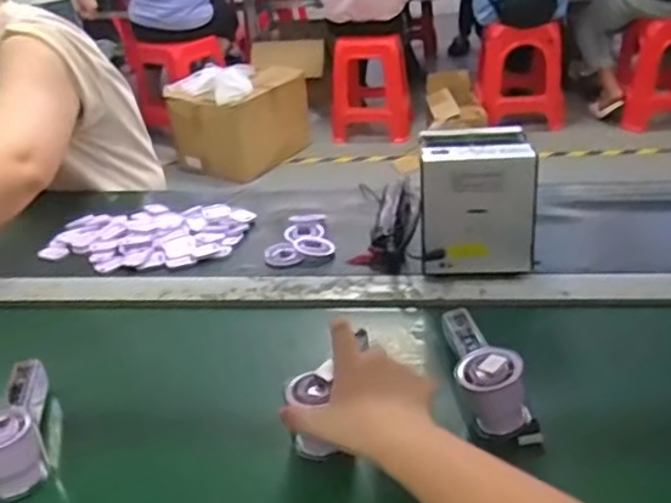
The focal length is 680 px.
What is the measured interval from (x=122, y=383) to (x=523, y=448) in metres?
0.457

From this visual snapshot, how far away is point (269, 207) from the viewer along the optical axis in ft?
3.495

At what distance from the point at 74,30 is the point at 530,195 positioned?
0.796m

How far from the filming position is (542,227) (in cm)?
117.9

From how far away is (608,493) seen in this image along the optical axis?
35.36 inches

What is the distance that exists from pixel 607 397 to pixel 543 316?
125 millimetres

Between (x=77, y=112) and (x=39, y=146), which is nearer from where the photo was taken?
(x=39, y=146)

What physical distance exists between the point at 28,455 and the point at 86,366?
0.666 ft

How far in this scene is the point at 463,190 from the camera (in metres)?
0.733

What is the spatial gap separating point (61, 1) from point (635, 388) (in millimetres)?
2324

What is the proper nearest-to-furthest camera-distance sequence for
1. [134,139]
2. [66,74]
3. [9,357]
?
[9,357], [66,74], [134,139]

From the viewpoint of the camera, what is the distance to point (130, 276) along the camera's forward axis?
0.863 meters

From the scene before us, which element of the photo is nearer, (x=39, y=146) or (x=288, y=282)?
(x=288, y=282)

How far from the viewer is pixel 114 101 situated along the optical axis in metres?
1.170

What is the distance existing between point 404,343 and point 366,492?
18.8 cm

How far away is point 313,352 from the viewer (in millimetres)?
733

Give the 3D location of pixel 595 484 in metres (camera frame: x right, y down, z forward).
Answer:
(0.349, 0.313, 0.909)

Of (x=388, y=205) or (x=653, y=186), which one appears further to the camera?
(x=653, y=186)

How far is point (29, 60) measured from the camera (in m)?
1.002

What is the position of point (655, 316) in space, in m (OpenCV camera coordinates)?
(0.353, 0.072, 0.745)

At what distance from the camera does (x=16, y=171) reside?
0.909m

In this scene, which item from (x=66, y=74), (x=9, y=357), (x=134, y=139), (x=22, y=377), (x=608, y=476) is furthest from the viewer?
(x=134, y=139)

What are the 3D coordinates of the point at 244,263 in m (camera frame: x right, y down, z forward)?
(-0.118, 0.015, 0.878)
